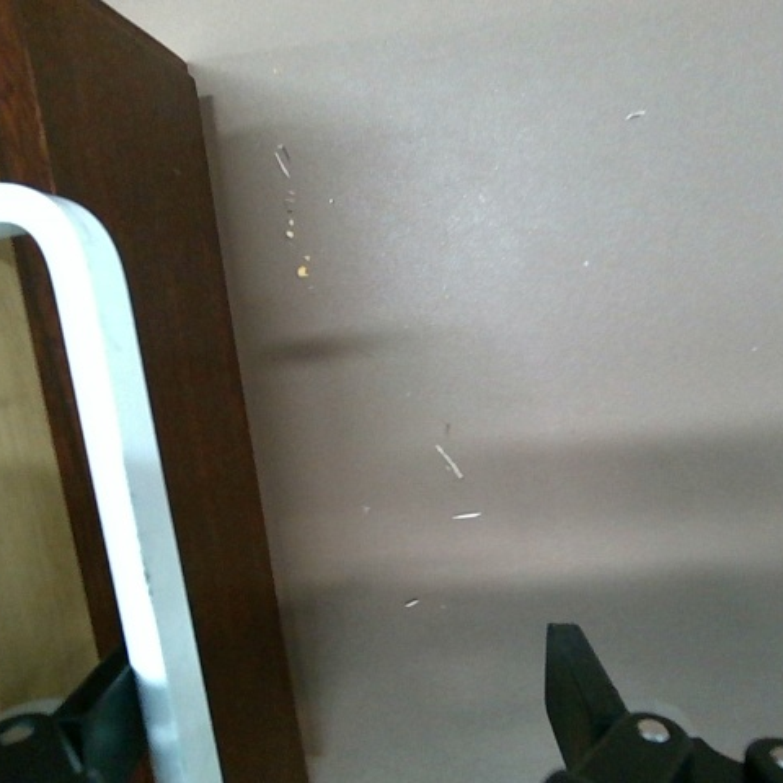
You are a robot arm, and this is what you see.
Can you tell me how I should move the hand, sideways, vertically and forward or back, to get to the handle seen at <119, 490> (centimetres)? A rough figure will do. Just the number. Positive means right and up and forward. [-4, 5, -4]
